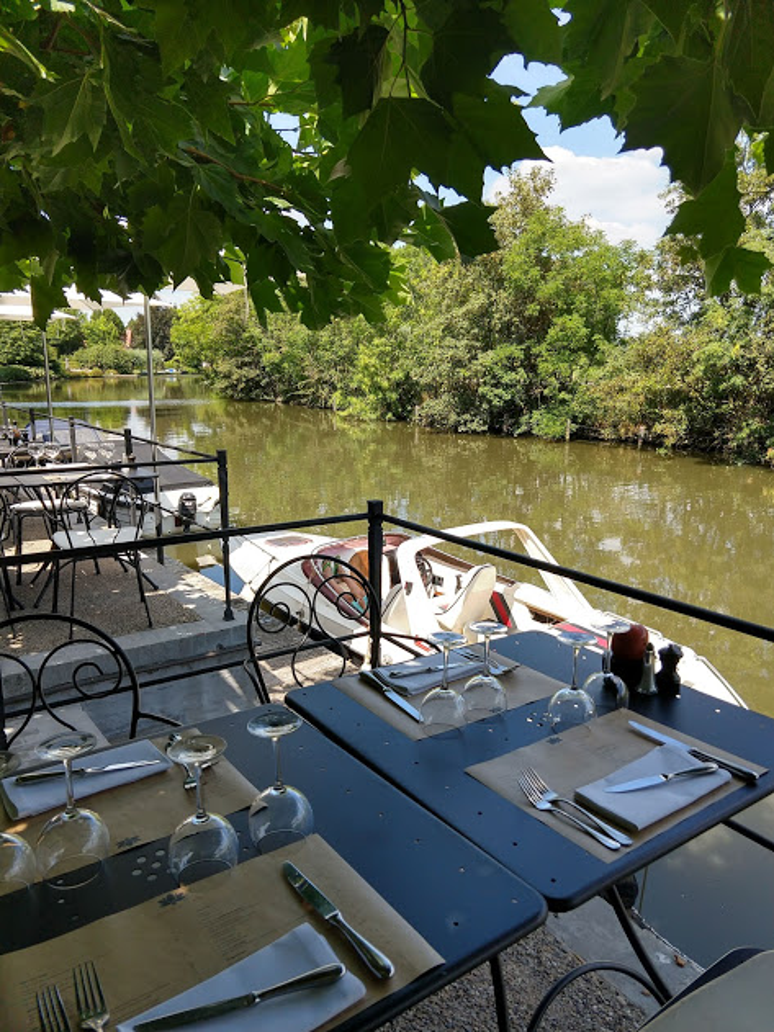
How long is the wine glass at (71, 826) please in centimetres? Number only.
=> 16.3
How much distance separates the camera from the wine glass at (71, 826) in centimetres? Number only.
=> 92.2
